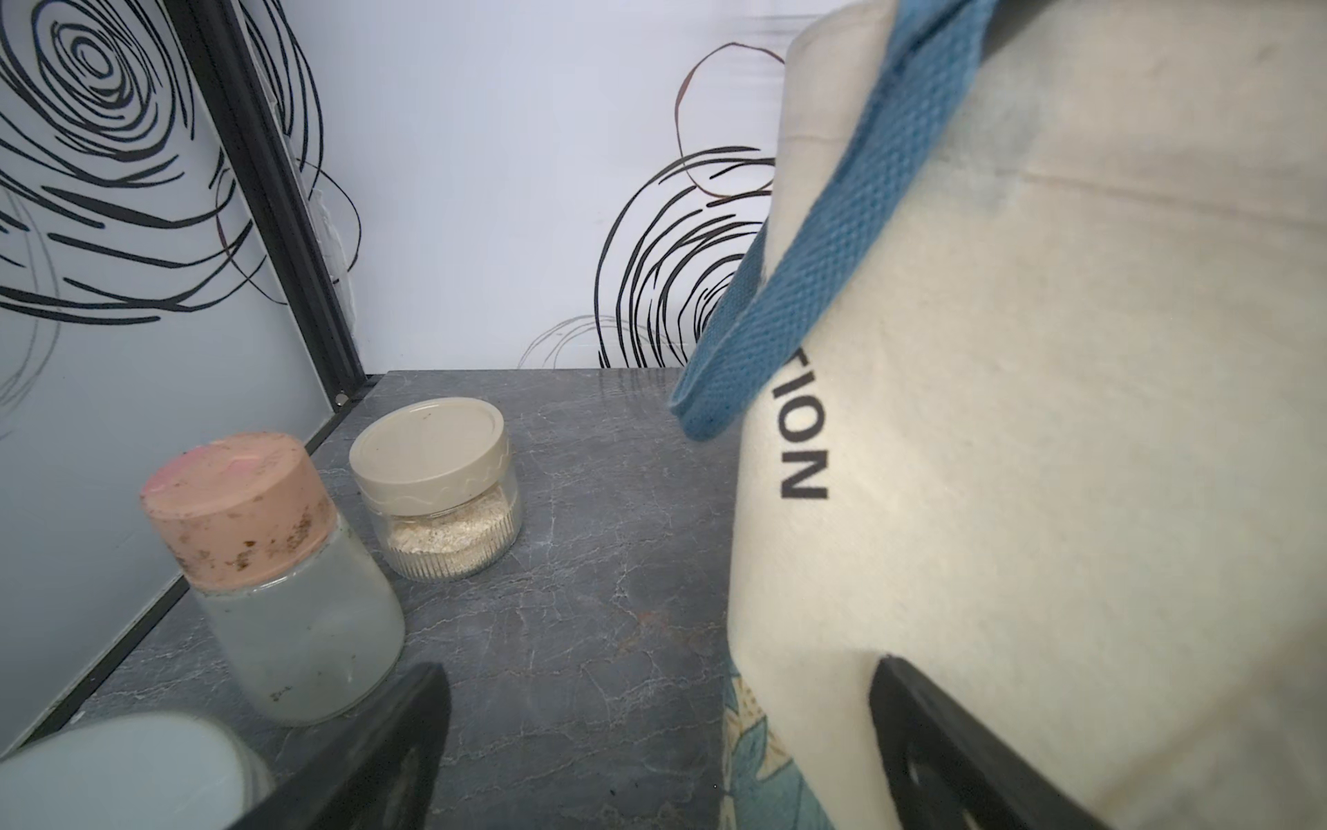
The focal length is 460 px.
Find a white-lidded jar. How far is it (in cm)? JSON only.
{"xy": [430, 456], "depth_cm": 24.4}
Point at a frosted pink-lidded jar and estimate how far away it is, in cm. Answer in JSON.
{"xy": [297, 600], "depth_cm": 17.9}
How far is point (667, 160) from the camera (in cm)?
43.8
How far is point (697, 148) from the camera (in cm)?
43.4
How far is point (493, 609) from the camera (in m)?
0.255
